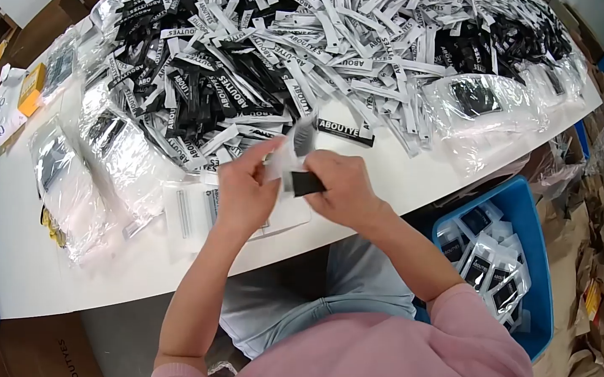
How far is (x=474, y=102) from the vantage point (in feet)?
1.357

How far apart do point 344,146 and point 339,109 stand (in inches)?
2.95

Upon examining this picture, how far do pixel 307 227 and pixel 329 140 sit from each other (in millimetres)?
167

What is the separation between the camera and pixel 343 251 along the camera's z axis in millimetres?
558

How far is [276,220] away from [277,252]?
57mm

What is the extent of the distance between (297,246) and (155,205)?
263 millimetres

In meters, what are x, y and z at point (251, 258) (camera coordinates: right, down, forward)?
(-0.081, 0.113, 0.400)

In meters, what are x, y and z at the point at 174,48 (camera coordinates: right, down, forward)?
(-0.271, -0.313, 0.458)

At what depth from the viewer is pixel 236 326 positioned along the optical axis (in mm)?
503

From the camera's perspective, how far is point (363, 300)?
1.592 ft

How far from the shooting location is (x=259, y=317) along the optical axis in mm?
493

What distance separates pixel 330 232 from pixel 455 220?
19.61 inches

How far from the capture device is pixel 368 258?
1.686 feet

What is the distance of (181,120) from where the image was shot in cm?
44.2

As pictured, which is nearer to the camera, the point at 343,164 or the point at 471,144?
the point at 343,164

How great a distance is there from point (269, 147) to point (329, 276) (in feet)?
1.313

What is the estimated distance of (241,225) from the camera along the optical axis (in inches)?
10.73

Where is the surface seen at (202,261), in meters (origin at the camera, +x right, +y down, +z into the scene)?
(-0.112, 0.083, 0.270)

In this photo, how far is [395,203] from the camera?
17.83 inches
